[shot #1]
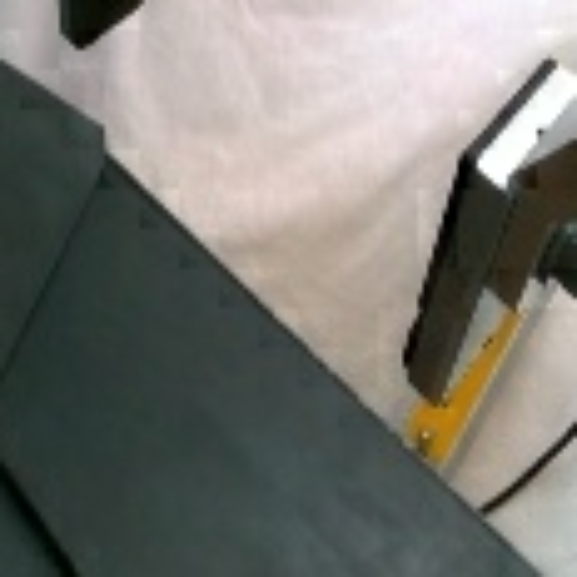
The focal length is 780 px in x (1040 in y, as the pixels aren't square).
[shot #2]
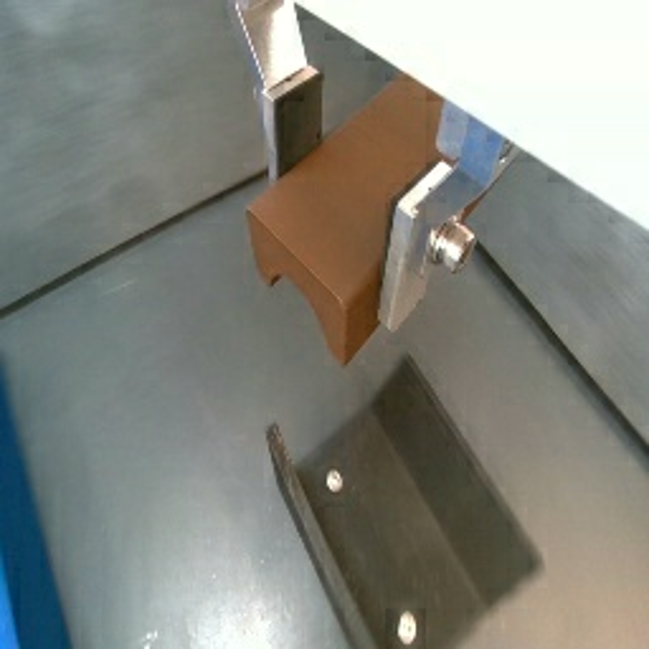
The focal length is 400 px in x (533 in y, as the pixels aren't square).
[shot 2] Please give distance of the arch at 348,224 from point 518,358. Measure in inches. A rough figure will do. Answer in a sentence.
The distance from the arch at 348,224 to point 518,358 is 9 inches.
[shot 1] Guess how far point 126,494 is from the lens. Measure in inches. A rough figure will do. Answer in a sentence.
From where the picture was taken, point 126,494 is about 19 inches away.
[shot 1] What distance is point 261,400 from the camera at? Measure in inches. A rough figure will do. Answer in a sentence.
Point 261,400 sits 21 inches from the camera.
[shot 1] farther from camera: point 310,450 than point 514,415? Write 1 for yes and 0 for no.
0
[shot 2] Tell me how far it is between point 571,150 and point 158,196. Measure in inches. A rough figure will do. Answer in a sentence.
The distance of point 571,150 from point 158,196 is about 14 inches.
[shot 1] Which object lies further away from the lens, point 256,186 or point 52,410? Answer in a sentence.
Between point 256,186 and point 52,410, the greater distance from the camera belongs to point 256,186.
